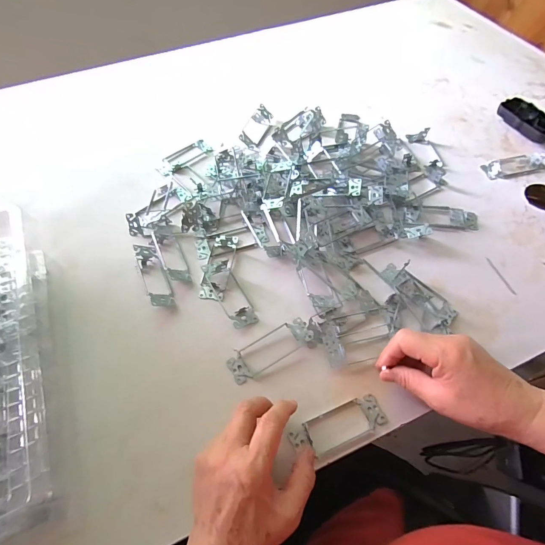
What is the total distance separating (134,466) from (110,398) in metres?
0.083

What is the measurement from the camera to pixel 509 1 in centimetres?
121.3

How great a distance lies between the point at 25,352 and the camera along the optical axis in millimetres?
324

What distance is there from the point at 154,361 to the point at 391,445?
2.891ft

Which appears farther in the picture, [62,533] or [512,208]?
[512,208]

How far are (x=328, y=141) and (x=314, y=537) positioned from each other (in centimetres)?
60.0

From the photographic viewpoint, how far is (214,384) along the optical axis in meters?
0.382

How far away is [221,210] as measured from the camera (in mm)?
525

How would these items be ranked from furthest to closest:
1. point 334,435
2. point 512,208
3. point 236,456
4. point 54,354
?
point 512,208
point 54,354
point 334,435
point 236,456

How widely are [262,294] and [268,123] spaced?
14.40 inches

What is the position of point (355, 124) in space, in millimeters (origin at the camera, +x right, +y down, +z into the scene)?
(156, -278, 631)

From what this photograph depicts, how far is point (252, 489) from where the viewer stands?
26.6cm

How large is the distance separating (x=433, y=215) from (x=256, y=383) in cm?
36.3

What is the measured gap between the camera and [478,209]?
20.03 inches

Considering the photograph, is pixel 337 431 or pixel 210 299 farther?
pixel 210 299

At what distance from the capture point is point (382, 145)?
1.888ft

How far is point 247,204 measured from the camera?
1.659 ft

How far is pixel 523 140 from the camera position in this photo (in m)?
0.598

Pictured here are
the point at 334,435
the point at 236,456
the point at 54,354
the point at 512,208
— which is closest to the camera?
the point at 236,456

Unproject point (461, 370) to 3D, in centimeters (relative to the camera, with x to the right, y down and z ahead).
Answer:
(17.2, 9.0, 29.3)

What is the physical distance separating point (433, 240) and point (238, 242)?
11.26 inches

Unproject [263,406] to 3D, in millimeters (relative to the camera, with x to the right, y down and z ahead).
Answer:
(-8, 132, 317)

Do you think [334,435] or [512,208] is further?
[512,208]
